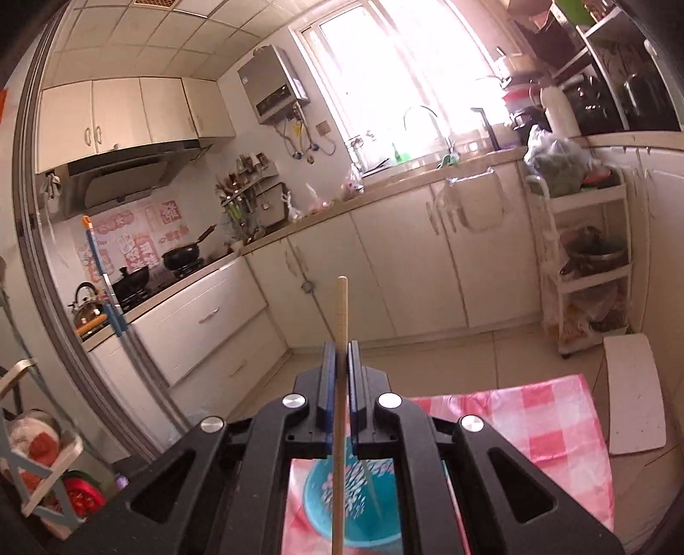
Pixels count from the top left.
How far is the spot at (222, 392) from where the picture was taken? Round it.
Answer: approximately 117cm
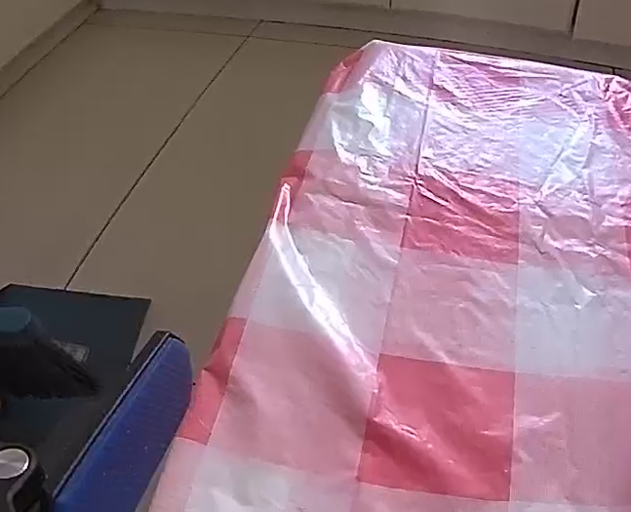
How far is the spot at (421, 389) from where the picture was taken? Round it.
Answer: approximately 23cm
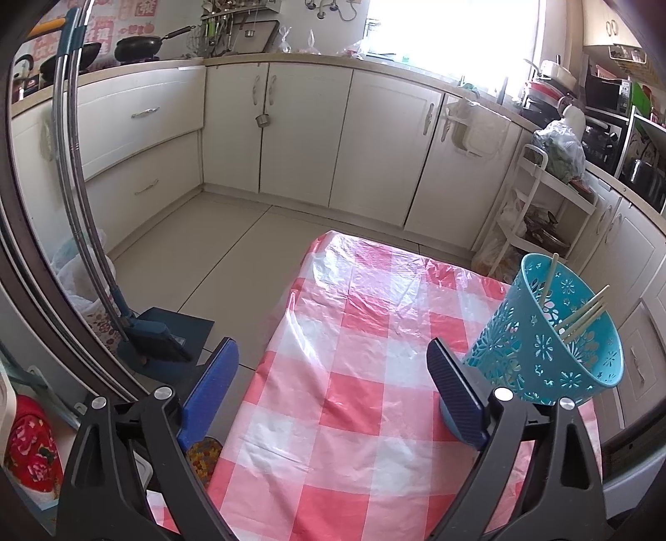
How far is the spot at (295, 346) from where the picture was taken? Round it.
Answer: approximately 24cm
